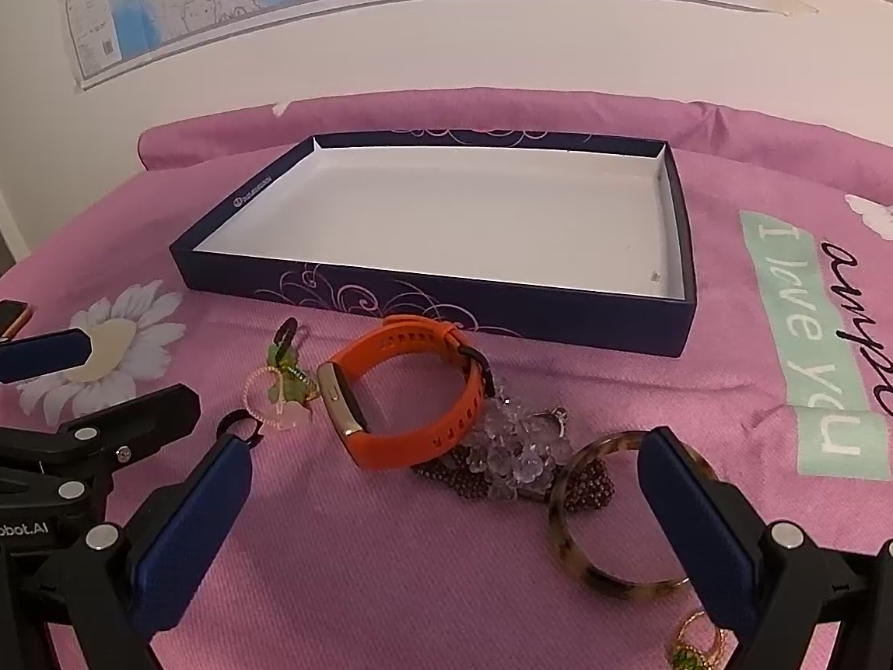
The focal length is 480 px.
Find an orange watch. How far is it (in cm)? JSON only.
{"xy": [402, 332], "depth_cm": 20.4}
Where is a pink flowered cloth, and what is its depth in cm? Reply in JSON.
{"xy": [368, 624], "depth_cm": 12.3}
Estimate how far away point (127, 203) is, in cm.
44.0
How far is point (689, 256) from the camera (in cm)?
20.2
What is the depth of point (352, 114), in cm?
45.0
